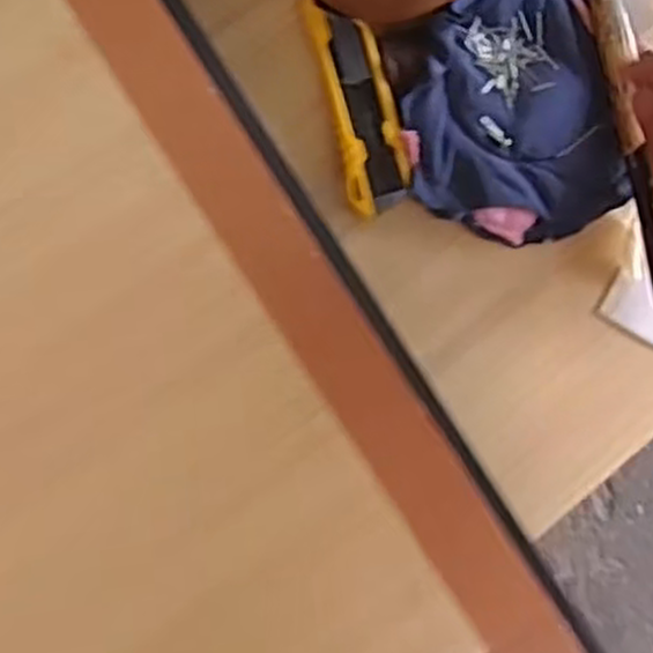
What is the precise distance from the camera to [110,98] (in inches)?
16.68

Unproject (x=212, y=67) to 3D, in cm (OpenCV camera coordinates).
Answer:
(-5.6, -12.5, 42.9)

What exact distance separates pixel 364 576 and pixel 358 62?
0.849 feet

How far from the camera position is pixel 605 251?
50.9 centimetres

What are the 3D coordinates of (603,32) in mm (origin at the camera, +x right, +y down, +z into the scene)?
(149, -158, 476)

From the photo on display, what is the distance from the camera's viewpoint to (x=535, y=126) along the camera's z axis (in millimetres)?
478

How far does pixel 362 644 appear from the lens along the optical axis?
49.0cm

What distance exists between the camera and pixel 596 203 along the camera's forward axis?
497 millimetres

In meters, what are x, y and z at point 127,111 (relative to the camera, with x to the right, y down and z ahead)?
(-0.095, -0.103, 0.424)

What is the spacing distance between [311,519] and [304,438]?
4.3 centimetres

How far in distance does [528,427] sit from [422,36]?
21.8 centimetres

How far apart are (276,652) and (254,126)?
264mm

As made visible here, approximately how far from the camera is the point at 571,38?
1.565 feet

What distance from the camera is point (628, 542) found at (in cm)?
137.0

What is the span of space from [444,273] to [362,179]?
0.227ft

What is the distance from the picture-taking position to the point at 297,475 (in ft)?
1.550

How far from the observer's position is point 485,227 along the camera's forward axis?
0.489 m

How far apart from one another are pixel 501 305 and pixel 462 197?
0.216ft
